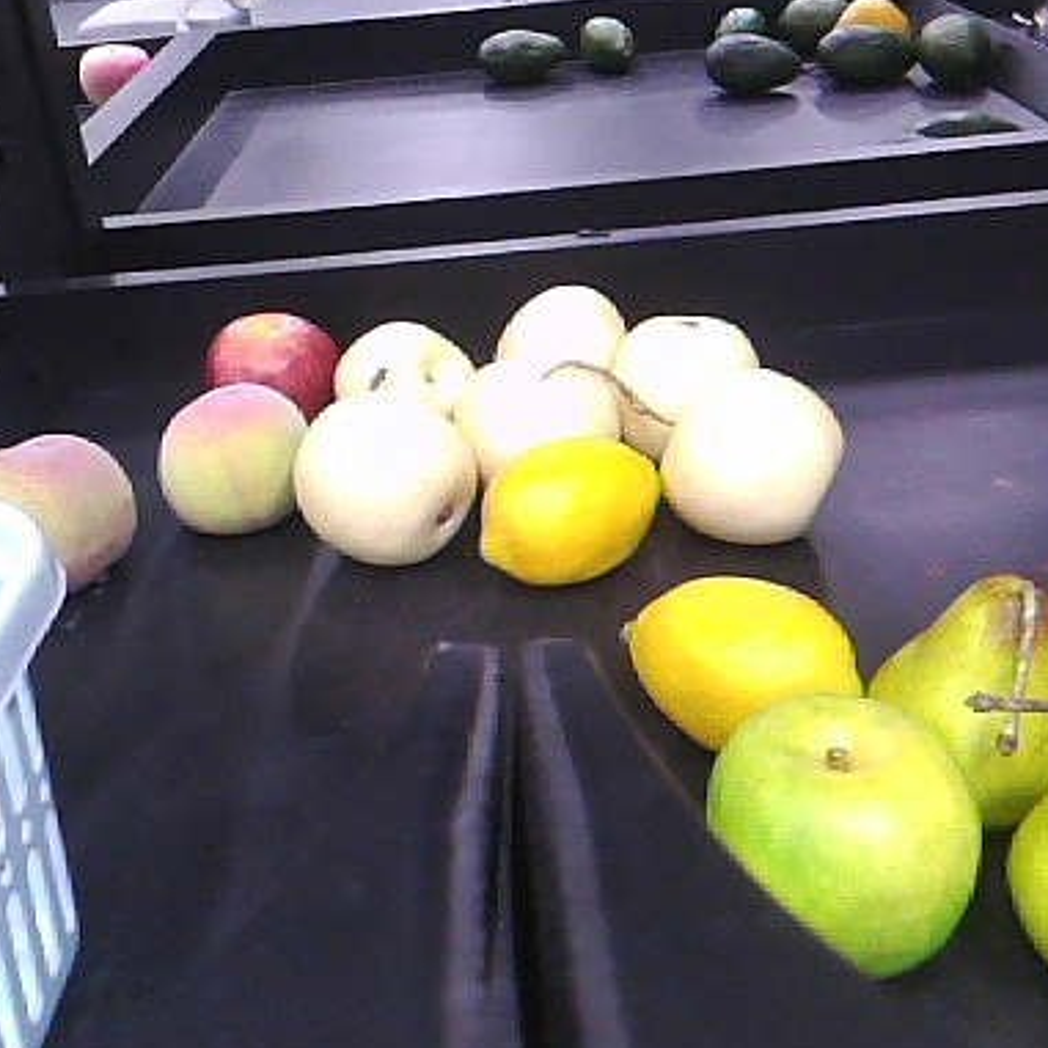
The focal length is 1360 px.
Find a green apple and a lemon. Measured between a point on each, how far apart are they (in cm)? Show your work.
Green apple: pixel (840, 799), depth: about 39.2 cm
Lemon: pixel (722, 647), depth: about 48.6 cm
Difference in the image plane: about 3.2 cm
Depth difference = 48.6 - 39.2 = 9.4 cm
Distance = sqrt(difference in the image plane^2 + depth difference^2) = sqrt(3.2^2 + 9.4^2) = 9.9 cm
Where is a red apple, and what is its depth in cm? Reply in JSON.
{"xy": [276, 350], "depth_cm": 75.2}
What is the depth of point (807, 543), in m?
0.64
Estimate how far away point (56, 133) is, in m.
0.89
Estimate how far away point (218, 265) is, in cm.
95.5
